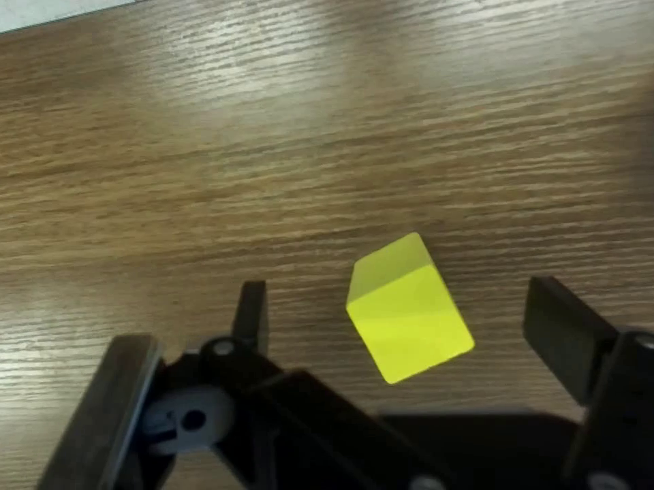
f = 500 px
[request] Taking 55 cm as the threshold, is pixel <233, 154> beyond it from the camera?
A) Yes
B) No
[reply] B)
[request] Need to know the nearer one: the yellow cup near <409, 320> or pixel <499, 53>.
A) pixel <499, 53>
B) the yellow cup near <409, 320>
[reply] B)
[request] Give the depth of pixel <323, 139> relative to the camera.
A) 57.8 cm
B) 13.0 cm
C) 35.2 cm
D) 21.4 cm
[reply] D)
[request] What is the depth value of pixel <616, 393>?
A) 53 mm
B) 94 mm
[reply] B)
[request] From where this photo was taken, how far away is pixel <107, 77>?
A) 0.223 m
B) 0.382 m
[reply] A)
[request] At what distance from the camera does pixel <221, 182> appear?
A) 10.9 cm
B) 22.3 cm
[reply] B)
